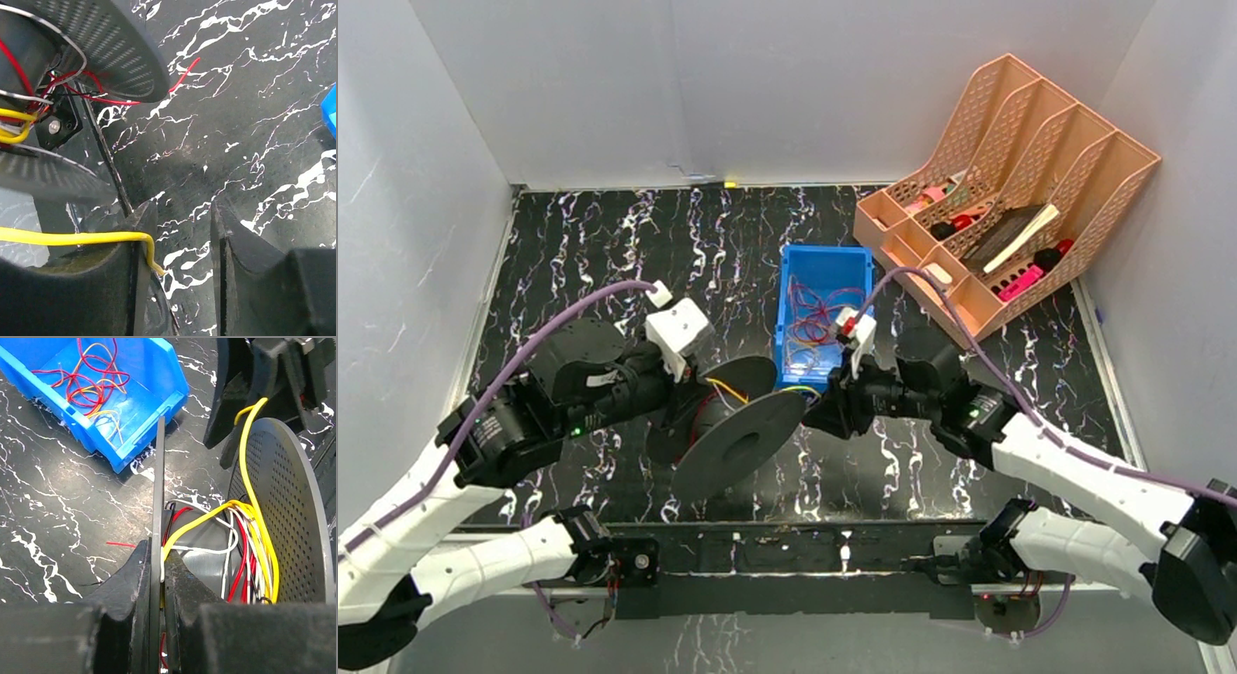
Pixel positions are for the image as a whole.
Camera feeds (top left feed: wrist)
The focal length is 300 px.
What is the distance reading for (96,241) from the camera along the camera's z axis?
9.0 centimetres

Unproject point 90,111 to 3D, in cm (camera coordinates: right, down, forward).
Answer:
(-10.2, -7.6, 41.6)

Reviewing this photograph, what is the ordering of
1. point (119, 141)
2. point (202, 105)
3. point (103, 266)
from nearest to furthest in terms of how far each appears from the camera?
point (103, 266)
point (202, 105)
point (119, 141)

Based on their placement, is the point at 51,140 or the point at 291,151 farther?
the point at 51,140

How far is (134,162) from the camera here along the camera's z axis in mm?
360

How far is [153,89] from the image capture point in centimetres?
16.5

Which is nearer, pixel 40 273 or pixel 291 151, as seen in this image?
pixel 40 273

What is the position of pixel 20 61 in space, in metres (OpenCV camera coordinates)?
(-0.063, -0.046, 0.138)

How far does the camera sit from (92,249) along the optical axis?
0.087 m

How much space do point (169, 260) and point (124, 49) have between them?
233 millimetres

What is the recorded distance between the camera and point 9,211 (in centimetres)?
44.1

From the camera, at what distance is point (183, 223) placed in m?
0.312

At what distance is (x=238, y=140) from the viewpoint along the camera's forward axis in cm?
30.6

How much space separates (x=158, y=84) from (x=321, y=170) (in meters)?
0.184

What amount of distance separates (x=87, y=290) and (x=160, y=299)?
0.267 metres

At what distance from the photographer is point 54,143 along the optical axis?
16.93 inches

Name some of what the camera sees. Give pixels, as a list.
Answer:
- short red strand [184, 73]

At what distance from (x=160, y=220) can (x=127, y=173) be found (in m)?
0.071
